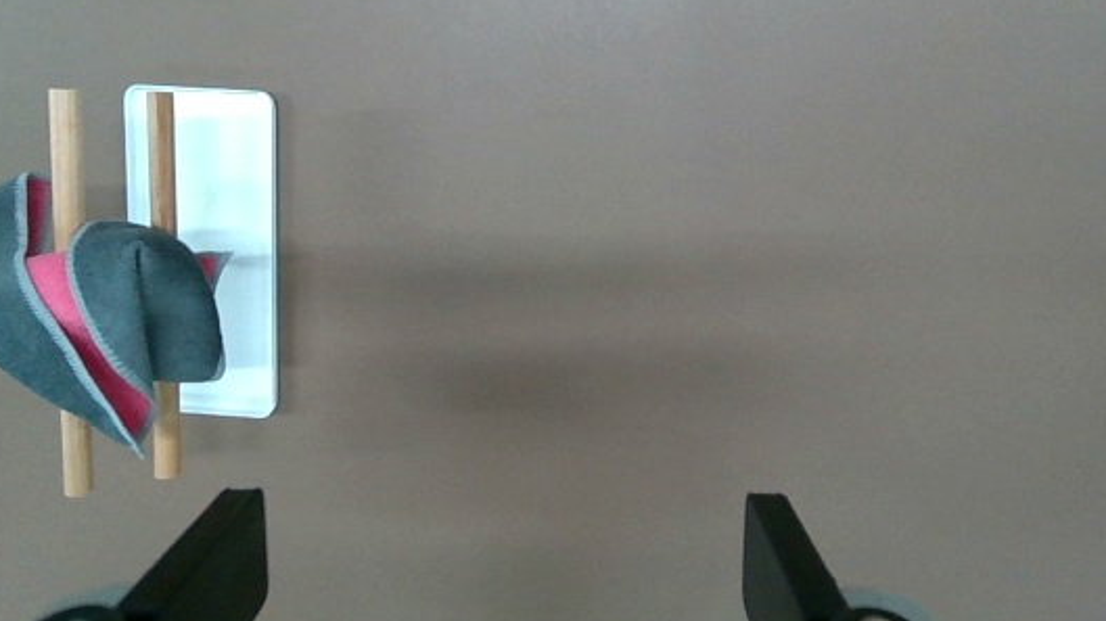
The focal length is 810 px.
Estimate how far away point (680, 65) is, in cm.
54.9
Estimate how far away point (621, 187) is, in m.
0.563
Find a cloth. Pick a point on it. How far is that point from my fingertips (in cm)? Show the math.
Where the fingertips would meet: pixel (509, 507), depth ≈ 16.4 cm
Cloth: pixel (109, 316), depth ≈ 43.4 cm
Forward = object depth - fingertip depth = 43.4 - 16.4 = 27.0 cm
Right of the fingertips ≈ -23.3 cm
Down from the fingertips ≈ 0.0 cm
Straight-line distance = √(forward² + right² + down²) = √(27.0² + (-23.3)² + 0.0²) = 35.7 cm
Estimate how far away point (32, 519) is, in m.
0.627
